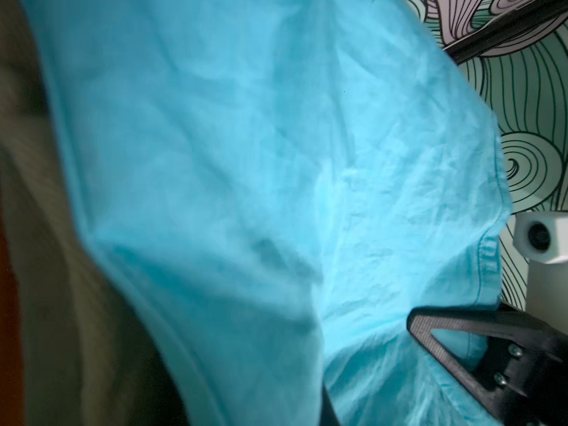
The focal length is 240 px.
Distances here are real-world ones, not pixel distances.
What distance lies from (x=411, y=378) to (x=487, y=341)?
0.231 feet

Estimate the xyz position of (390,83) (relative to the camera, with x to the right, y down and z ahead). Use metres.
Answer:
(0.044, -0.051, 0.101)

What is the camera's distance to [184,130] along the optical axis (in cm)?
5.4

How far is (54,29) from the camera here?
0.165ft

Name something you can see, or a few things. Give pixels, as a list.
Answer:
- tan khaki pants [45, 277]

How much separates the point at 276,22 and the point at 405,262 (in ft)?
0.414

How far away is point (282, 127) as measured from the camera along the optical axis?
0.068 m

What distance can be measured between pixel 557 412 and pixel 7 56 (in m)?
0.308

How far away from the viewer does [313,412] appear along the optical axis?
0.060 metres

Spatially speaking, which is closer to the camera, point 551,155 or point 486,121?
point 486,121

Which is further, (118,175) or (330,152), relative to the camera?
(330,152)

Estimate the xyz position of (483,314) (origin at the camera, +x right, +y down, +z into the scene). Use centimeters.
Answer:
(14.8, 7.1, 17.9)

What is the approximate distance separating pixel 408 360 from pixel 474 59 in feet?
1.869

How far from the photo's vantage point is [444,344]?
0.586 ft

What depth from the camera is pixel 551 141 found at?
1.406ft

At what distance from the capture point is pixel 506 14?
0.421m

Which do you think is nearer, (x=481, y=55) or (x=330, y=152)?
(x=330, y=152)

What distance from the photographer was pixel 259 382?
2.43 inches
